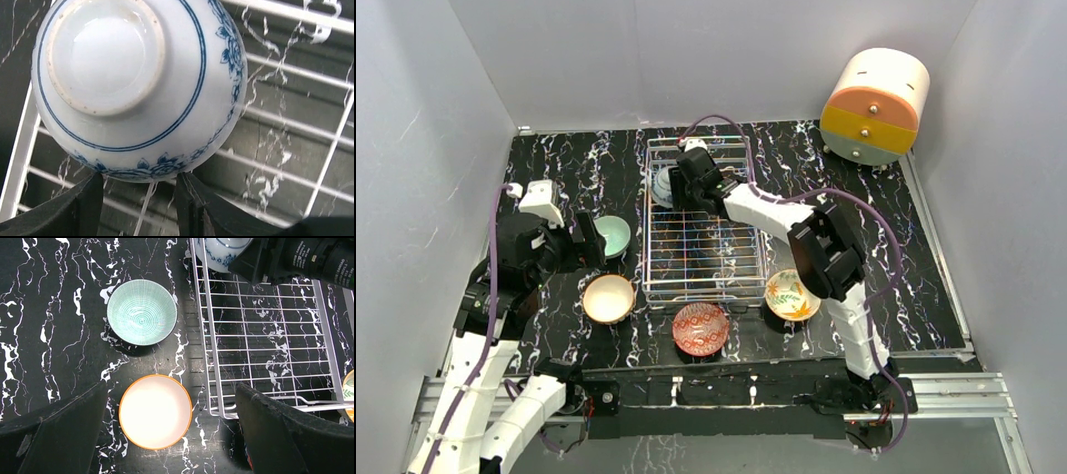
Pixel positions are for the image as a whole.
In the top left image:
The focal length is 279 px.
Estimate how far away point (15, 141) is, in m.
0.23
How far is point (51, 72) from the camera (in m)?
0.11
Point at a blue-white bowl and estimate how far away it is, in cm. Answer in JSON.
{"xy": [135, 73], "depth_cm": 10.6}
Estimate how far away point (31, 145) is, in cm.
22.9
